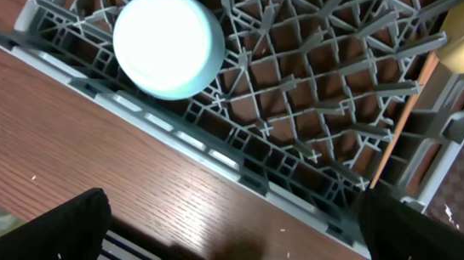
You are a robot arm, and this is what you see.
How wide should I open the fingers to get around the light blue bowl? Roughly is fine. Reply in plain English.
My estimate is 0.11 metres.
The thin wooden stick near [400, 124] to the light blue bowl near [170, 42], how far? Roughly is fine. Reply in plain English.
About 0.28 metres apart.
What's the z-distance of the thin wooden stick from the camera? Roughly is fine. Reply in plain English.
Roughly 0.33 metres from the viewpoint.
